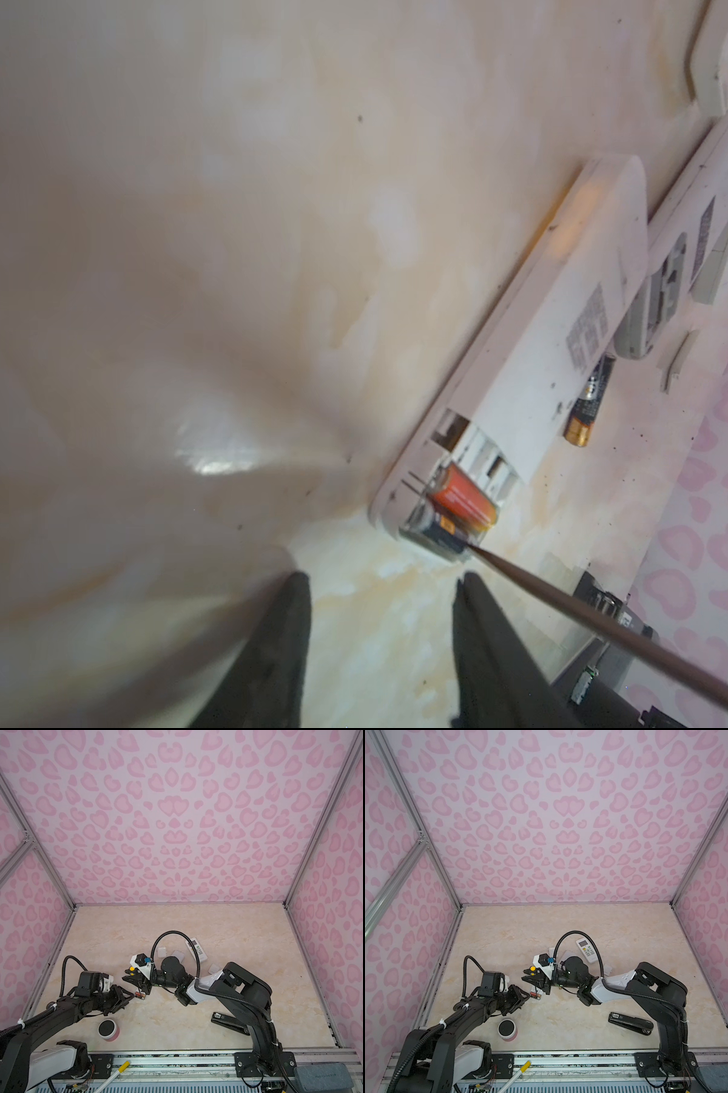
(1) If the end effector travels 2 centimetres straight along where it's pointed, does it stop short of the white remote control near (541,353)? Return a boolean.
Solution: true
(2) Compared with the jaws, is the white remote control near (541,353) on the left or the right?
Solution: right
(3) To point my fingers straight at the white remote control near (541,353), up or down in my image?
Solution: up
